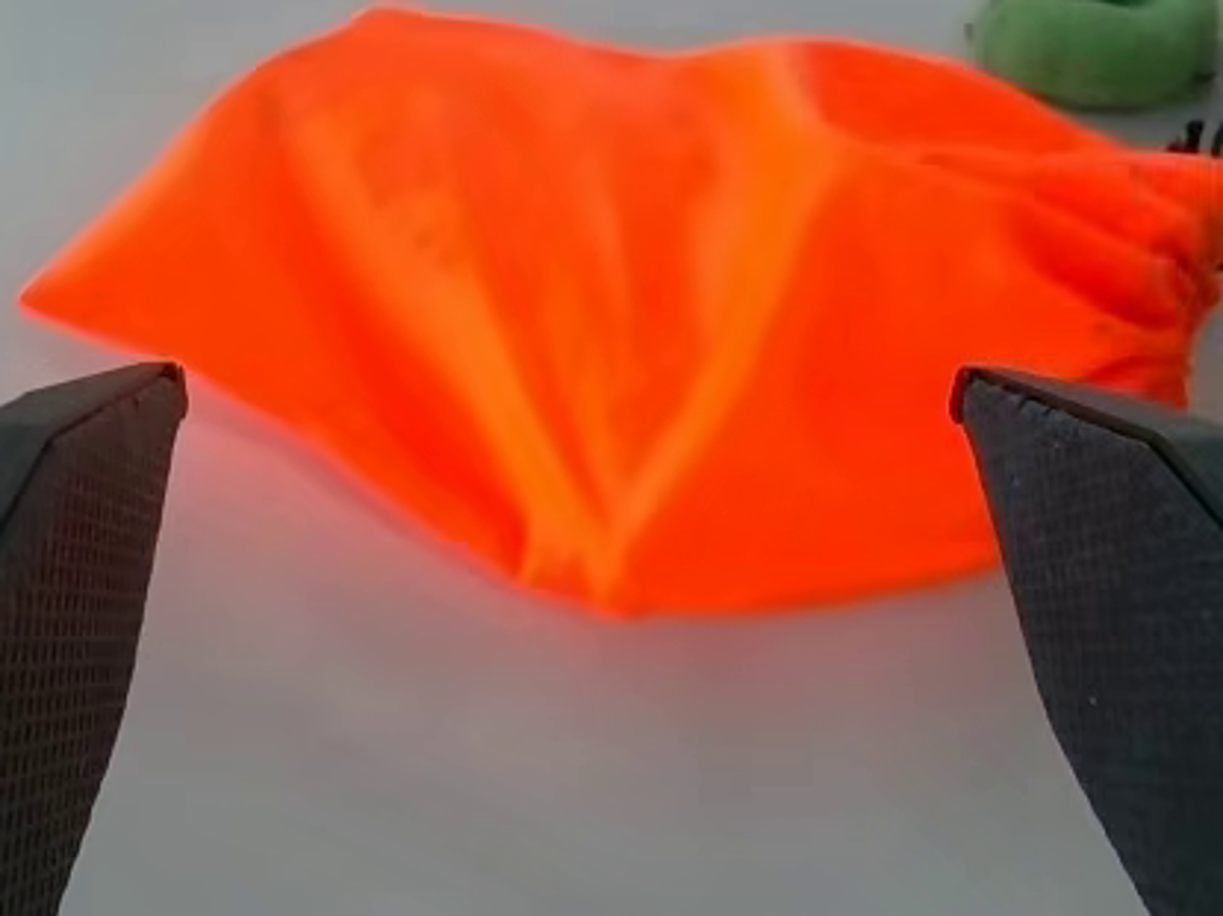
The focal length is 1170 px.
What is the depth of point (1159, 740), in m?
0.074
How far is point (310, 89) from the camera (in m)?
0.210
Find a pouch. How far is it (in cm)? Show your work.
Position in the image: (705, 293)
Endpoints: (35, 277), (1193, 361)
Size in the image = √((1193 - 35)² + (361 - 277)²) = 1161 px
Physical size ≈ 18.8 cm
Distance from the camera = focal length · physical size / size in the image = 1170 · 18.8 / 1161 = 18.9 cm
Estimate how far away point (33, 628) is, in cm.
7.0
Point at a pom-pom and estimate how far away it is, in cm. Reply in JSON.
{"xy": [1094, 13], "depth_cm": 27.0}
